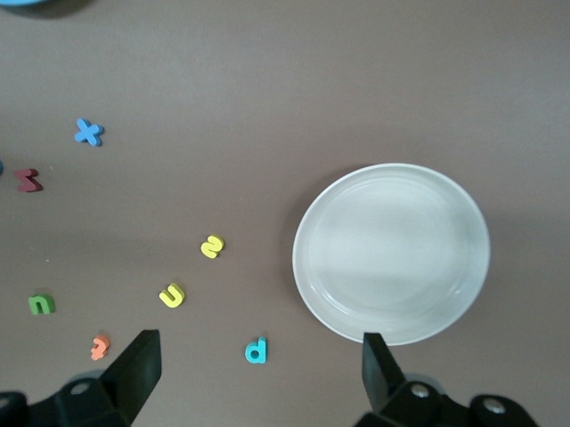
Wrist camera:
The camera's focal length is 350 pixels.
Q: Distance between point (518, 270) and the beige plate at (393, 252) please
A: approximately 14.0 cm
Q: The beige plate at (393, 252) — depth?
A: approximately 37.4 cm
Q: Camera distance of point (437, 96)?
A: approximately 33.9 cm
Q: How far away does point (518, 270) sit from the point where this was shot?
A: approximately 37.3 cm
